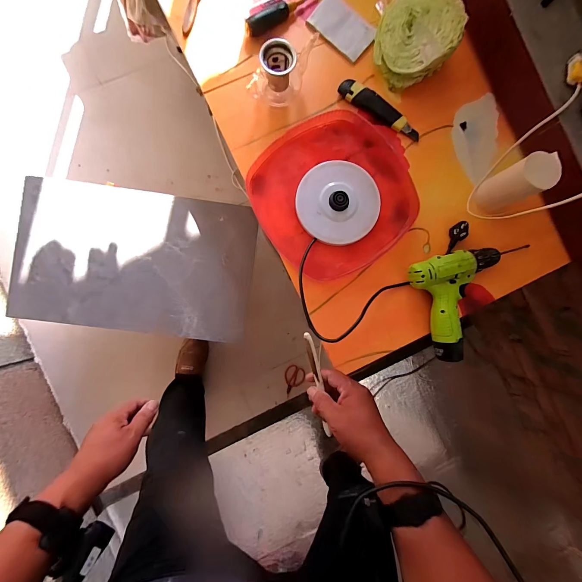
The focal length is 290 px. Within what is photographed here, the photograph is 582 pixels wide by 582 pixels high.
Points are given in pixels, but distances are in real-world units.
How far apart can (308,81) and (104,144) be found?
854mm

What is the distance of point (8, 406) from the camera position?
2.866 feet

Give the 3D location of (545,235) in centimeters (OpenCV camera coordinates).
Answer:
(48.4, -10.5, 56.0)

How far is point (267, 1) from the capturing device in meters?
0.562

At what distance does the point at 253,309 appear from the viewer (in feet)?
2.697

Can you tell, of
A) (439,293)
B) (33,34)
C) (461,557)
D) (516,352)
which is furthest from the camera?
(33,34)

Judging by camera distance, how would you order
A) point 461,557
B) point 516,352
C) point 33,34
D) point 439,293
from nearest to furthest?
point 461,557
point 439,293
point 516,352
point 33,34

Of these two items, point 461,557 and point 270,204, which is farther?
point 270,204

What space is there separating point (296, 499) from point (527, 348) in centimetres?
93.0

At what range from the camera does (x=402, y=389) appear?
3.629 ft

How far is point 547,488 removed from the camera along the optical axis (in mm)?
1047

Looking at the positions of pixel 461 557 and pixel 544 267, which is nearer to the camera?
pixel 461 557

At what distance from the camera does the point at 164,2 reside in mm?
558

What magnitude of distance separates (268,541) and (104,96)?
1659 millimetres

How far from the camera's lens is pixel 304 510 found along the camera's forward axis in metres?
1.052

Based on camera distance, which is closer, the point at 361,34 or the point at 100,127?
the point at 361,34

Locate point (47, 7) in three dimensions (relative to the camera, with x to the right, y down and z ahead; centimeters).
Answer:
(-103.3, -120.3, 125.0)

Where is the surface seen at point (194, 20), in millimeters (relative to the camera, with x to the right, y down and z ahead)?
(-181, -507, 553)

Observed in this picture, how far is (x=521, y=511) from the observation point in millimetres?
1171

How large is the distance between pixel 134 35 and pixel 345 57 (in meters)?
0.716

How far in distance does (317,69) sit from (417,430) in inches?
45.45

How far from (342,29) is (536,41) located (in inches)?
13.22

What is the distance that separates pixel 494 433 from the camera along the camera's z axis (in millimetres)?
1222
